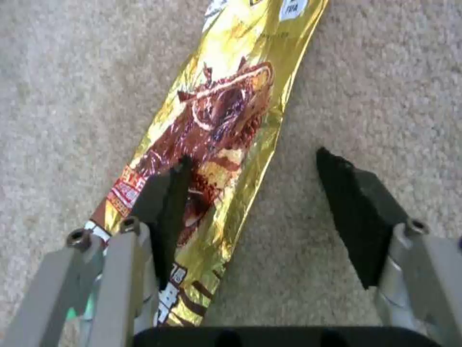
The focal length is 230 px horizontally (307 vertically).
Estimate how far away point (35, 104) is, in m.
0.147
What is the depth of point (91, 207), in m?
0.135
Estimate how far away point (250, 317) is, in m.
0.116
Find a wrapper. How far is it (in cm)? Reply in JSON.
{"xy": [219, 117], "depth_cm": 12.7}
